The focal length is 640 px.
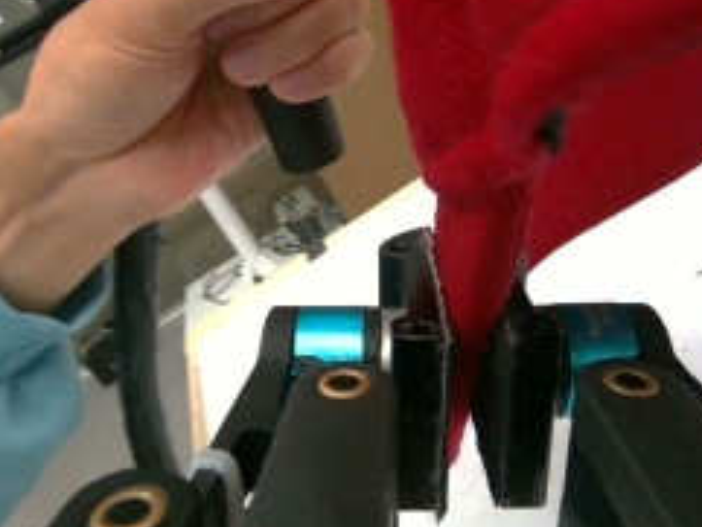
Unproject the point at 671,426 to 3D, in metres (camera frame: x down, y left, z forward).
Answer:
(0.017, -0.032, 0.062)

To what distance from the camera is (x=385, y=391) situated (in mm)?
70

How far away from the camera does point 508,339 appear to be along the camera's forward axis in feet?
0.274

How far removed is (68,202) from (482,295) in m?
0.180

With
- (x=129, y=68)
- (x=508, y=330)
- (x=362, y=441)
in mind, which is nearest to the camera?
(x=362, y=441)

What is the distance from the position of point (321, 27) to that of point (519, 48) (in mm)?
150

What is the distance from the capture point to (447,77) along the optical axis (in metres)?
0.070

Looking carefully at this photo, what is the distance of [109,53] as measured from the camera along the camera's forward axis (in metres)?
0.188

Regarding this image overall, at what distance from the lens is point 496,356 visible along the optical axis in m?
0.088

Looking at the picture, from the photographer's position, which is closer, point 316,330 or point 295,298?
point 316,330

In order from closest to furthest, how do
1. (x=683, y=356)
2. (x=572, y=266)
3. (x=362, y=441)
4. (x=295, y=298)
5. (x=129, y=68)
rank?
(x=362, y=441) → (x=129, y=68) → (x=683, y=356) → (x=572, y=266) → (x=295, y=298)

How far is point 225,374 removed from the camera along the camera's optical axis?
466 mm

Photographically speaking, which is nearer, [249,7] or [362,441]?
[362,441]

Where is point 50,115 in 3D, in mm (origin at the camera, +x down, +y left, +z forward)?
(-47, 94, 203)

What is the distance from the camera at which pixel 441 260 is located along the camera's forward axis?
0.091 metres

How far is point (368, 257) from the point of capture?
51.0 centimetres

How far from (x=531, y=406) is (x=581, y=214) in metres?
0.064

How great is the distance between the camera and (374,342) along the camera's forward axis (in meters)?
0.090

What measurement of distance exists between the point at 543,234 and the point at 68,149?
6.08 inches

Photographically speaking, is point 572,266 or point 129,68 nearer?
point 129,68

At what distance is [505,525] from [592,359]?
171mm

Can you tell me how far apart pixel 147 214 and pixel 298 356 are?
0.162 m

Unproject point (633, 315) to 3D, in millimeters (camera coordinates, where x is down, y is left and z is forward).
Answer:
(7, -40, 87)
